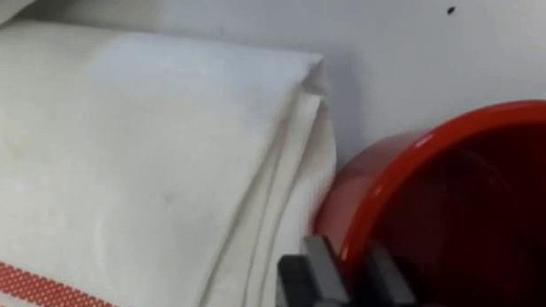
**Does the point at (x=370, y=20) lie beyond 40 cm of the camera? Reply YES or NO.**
NO

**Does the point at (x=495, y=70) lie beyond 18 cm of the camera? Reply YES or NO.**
YES

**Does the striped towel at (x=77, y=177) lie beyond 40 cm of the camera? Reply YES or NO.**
NO

